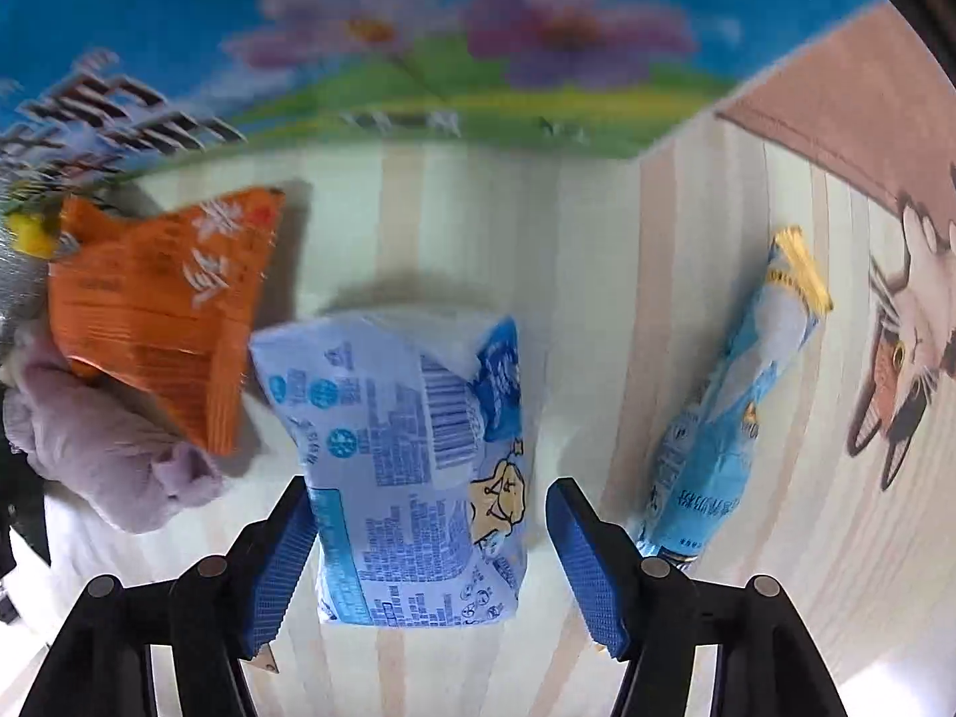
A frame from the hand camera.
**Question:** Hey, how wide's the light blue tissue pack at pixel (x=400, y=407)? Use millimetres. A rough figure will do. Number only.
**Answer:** 56

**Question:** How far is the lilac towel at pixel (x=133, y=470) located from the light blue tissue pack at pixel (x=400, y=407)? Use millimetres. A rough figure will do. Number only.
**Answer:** 110

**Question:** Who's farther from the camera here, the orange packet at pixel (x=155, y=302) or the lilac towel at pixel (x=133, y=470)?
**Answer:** lilac towel

